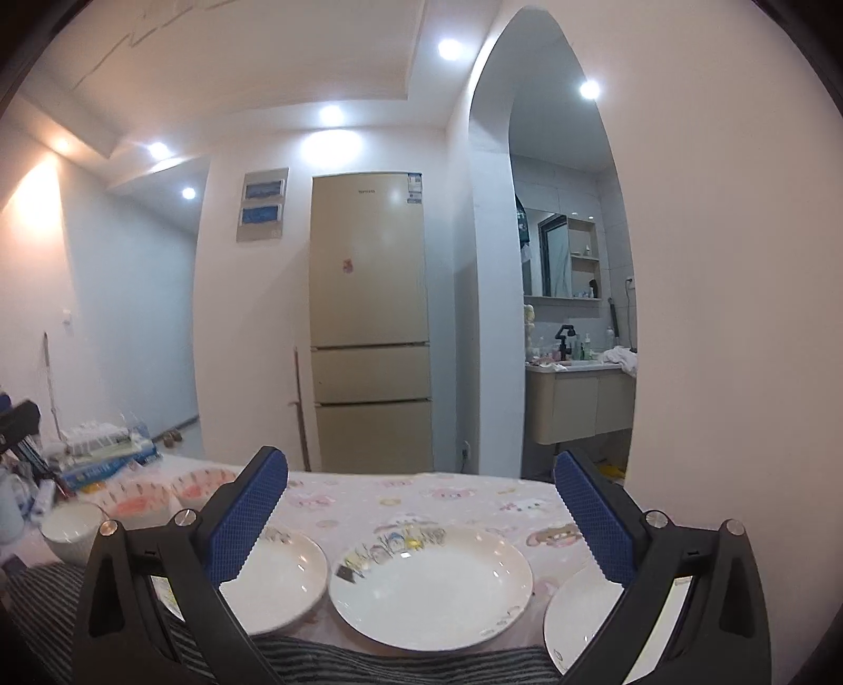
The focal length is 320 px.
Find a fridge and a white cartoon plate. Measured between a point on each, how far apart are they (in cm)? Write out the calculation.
Fridge: at (370, 341), depth ≈ 138.7 cm
White cartoon plate: at (580, 605), depth ≈ 21.1 cm
Gap in the image plane ≈ 47.7 cm
Depth gap = 138.7 - 21.1 = 117.6 cm
Distance = sqrt(gap in the image plane^2 + depth gap^2) = sqrt(47.7^2 + 117.6^2) = 126.9 cm
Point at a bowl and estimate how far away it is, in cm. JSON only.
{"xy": [194, 488], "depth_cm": 40.8}
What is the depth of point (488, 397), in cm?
155.5
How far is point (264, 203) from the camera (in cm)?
174.4
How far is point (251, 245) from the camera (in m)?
1.748
